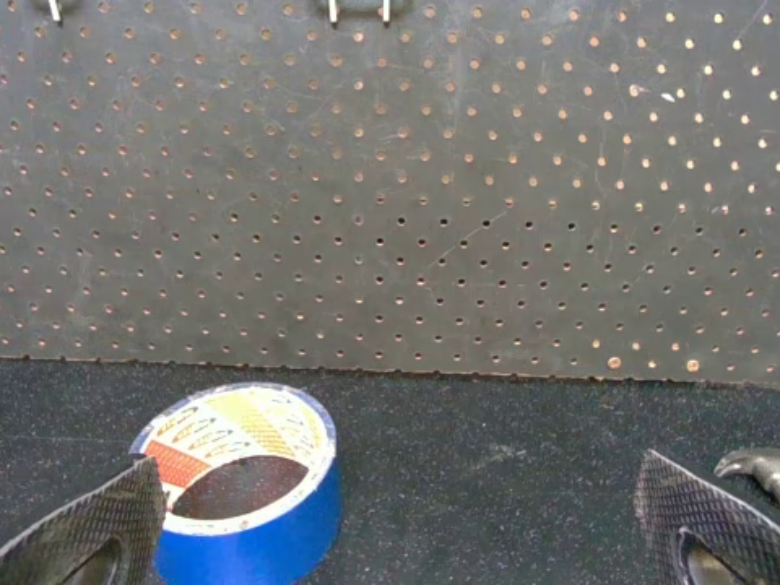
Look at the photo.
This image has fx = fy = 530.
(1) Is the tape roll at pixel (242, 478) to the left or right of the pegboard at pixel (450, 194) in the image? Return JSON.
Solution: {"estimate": "left"}
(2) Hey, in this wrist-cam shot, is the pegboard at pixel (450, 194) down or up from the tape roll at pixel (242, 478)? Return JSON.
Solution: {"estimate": "up"}
